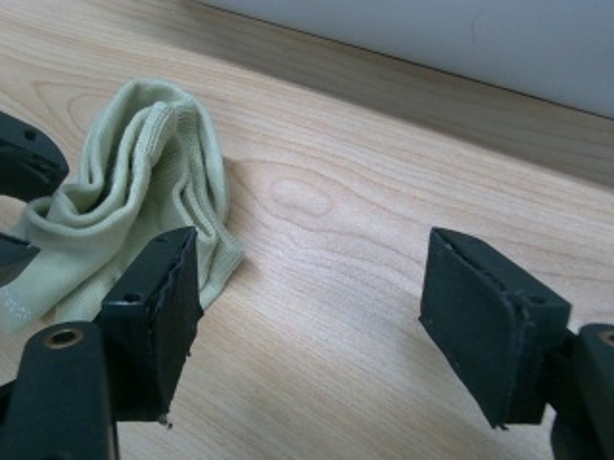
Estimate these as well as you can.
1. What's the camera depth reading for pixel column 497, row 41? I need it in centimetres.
13.4
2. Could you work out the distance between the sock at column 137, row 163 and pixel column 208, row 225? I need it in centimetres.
3.3
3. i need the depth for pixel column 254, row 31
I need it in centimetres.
19.0
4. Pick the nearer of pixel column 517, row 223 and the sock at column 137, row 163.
sock at column 137, row 163
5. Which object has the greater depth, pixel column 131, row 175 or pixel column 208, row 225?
pixel column 208, row 225
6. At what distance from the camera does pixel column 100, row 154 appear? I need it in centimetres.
11.3
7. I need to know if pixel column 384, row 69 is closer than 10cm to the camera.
nope
